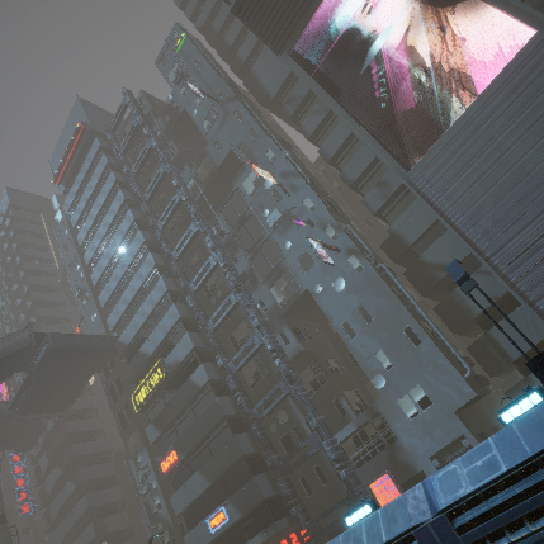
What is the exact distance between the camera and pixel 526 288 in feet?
57.6

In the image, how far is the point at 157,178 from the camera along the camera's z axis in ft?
132

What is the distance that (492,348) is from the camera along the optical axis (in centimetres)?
2062

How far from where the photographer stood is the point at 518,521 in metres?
7.77

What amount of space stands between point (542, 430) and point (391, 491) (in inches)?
642

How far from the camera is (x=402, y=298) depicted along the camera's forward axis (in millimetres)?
24494

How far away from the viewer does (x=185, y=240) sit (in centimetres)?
3568

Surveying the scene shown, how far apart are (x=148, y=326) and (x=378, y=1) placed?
4186cm

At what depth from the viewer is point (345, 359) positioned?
98.4 ft

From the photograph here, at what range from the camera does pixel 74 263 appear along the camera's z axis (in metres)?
50.2

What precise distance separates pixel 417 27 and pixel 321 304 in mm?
29571

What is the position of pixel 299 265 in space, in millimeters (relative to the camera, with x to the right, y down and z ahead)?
(2065, -288, 28903)

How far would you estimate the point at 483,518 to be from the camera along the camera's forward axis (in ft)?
27.0

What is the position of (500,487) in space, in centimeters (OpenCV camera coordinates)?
(501, 472, 799)

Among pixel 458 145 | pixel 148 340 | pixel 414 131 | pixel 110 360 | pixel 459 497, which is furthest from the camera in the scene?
pixel 414 131

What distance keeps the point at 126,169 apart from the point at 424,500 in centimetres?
4144

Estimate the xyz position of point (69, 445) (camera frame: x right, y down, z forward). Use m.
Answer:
(-24.19, 21.07, 48.47)

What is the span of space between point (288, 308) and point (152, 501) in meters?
21.1

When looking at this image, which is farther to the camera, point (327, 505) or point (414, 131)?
point (414, 131)

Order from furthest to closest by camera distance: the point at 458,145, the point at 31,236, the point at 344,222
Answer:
the point at 31,236 > the point at 344,222 > the point at 458,145

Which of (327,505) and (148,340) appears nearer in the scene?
(327,505)

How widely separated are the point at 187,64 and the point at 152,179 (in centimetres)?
1193

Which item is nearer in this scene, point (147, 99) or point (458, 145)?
point (458, 145)
